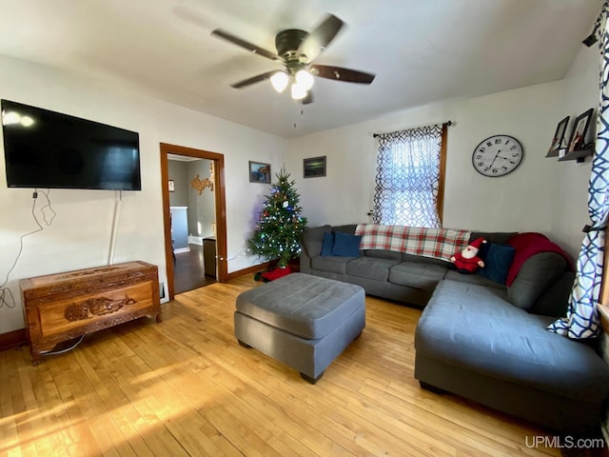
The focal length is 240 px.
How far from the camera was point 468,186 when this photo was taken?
319 cm

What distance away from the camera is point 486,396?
1.42 meters

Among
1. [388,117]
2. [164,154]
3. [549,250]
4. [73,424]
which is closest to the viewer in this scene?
[73,424]

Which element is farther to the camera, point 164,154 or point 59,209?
point 164,154

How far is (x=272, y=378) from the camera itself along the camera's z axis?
1.77 meters

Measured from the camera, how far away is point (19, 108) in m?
1.89

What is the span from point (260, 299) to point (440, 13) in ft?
7.96

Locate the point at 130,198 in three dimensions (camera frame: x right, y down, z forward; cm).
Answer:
(-202, -35, 280)

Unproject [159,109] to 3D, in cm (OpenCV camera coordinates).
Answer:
(-181, -148, 300)

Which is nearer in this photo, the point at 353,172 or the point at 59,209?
the point at 59,209

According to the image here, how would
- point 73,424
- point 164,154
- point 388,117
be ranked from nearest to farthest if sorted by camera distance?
point 73,424 → point 164,154 → point 388,117

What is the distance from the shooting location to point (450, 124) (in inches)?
127

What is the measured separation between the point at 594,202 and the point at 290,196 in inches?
132

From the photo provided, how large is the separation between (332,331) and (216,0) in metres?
2.34

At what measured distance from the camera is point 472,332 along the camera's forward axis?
4.84 ft

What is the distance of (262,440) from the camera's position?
1308mm

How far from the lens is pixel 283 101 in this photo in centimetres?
304

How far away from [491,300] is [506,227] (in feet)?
5.12

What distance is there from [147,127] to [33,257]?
1.75 meters

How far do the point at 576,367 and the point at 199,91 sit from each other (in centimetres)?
379

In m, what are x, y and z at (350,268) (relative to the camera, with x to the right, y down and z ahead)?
(0.63, 0.54, 3.29)

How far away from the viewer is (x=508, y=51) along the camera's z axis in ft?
6.77

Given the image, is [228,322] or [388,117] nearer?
[228,322]
